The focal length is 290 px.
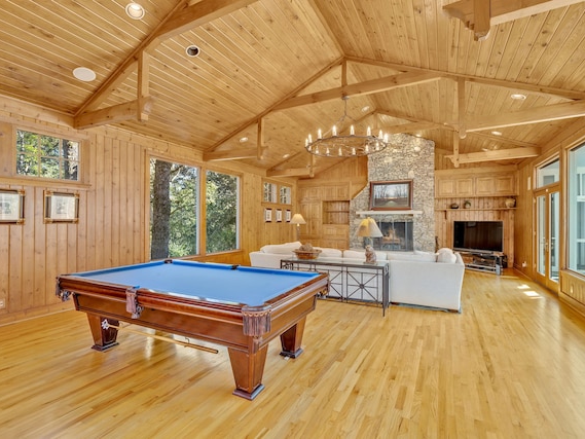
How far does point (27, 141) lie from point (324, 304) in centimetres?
496

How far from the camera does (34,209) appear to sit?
13.9ft

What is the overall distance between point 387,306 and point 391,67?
386 cm

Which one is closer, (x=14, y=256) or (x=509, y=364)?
(x=509, y=364)

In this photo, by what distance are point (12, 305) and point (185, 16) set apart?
14.2 feet

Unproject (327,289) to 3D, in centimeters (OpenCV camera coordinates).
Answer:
(38, 74, 305)

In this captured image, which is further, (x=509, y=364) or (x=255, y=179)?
(x=255, y=179)

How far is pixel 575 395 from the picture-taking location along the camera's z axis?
2.17 m

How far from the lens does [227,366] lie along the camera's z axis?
2.76m

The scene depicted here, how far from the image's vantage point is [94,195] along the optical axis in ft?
15.9

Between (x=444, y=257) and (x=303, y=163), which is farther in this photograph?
(x=303, y=163)

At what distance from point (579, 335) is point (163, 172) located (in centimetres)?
743

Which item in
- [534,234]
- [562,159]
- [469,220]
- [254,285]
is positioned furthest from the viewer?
[469,220]

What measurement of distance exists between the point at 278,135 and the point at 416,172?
14.8ft

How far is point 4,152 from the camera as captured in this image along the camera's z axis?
13.0 feet

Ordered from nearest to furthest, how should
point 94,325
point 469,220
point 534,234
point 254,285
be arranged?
point 254,285 → point 94,325 → point 534,234 → point 469,220

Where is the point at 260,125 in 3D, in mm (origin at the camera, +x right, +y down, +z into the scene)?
(-670, -2014, 6269)

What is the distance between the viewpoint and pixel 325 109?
23.0 feet

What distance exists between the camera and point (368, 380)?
2453mm

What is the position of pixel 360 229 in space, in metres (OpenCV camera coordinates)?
(1.16, 0.18, 4.83)

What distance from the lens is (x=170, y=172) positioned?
6587 millimetres

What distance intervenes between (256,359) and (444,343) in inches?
87.5

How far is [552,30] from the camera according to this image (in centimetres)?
280
